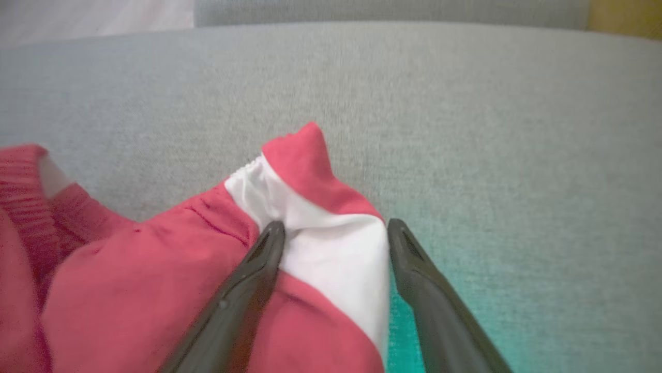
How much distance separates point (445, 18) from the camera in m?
0.306

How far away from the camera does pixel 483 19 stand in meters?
0.305

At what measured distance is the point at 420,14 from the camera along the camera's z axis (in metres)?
0.308

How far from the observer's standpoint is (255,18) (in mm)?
336
